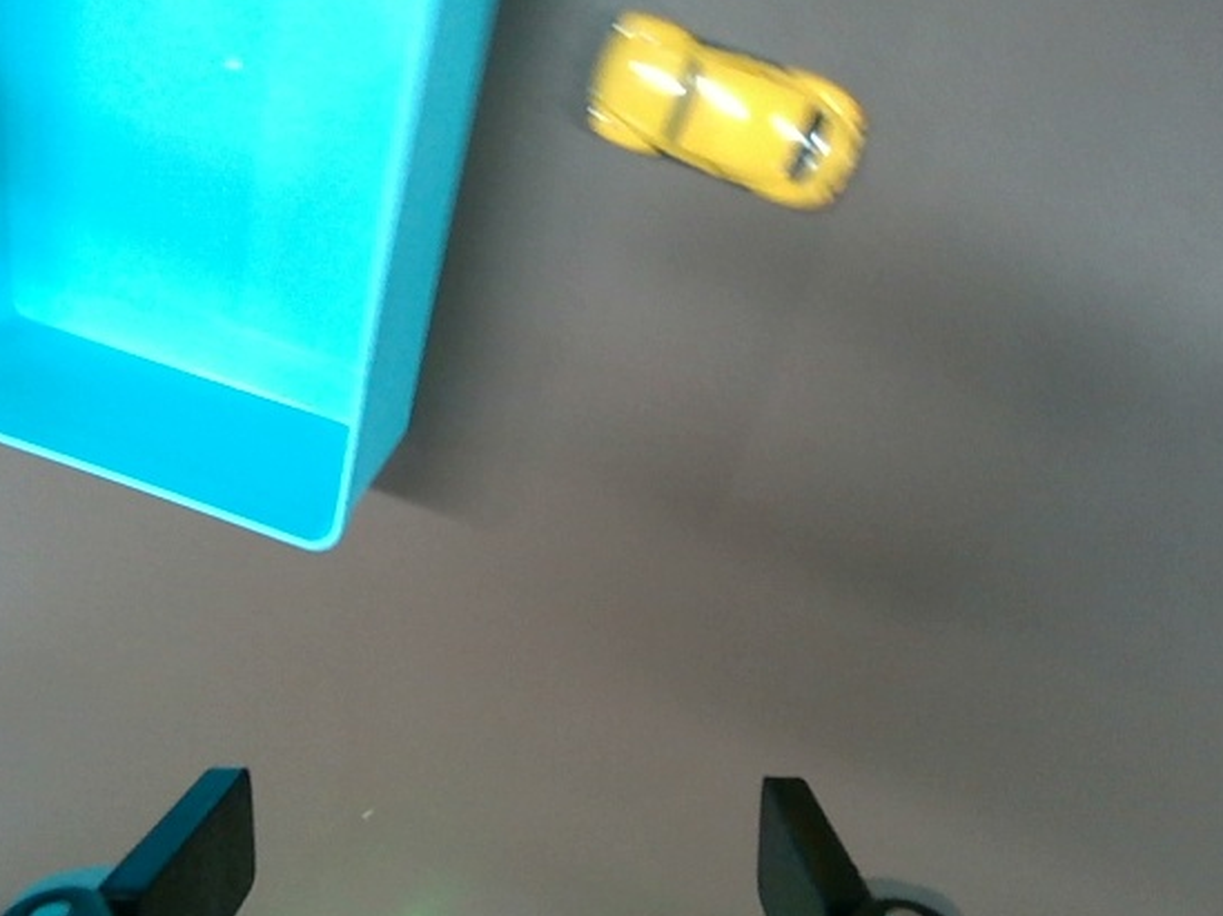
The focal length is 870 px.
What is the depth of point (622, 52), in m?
0.337
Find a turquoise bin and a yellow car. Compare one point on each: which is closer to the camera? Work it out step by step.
Turquoise bin: at (150, 181), depth ≈ 40.9 cm
Yellow car: at (769, 130), depth ≈ 32.5 cm
Compare the depths: 32.5 < 40.9
Closer to the camera: yellow car
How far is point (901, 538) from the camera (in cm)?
41.6
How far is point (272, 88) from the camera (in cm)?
38.1
